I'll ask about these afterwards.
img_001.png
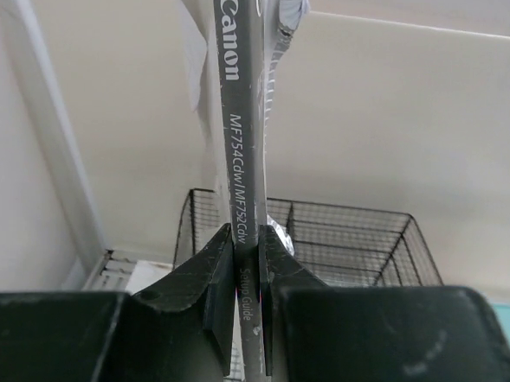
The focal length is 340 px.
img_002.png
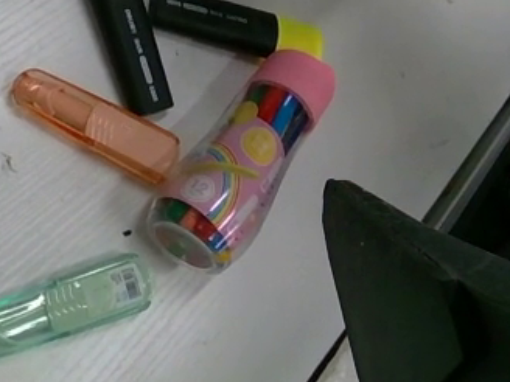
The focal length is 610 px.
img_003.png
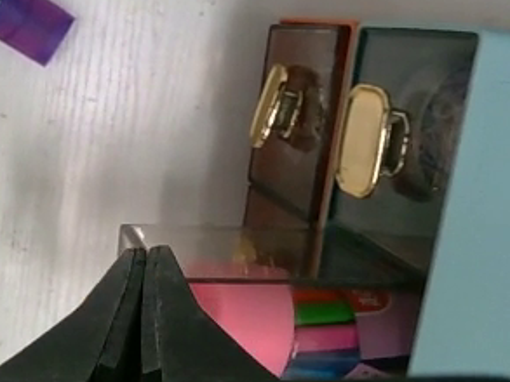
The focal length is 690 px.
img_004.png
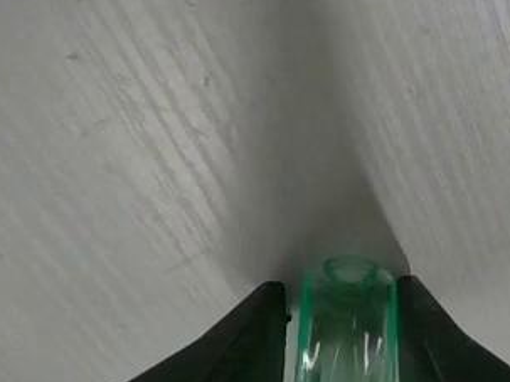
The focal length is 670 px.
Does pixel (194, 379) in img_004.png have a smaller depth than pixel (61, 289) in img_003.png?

Yes

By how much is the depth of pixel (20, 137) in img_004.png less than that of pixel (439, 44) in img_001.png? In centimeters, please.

31.1 centimeters

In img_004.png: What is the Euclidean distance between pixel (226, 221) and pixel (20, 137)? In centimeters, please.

4.3 centimeters

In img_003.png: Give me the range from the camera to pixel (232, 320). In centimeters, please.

20.1 centimeters

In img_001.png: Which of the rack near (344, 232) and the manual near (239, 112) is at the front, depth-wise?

The manual

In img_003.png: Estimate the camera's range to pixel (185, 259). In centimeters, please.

23.7 centimeters

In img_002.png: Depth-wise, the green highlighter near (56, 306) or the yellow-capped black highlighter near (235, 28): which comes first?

The green highlighter

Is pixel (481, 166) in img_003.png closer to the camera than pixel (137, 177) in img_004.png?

No

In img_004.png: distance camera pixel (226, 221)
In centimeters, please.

14.3 centimeters

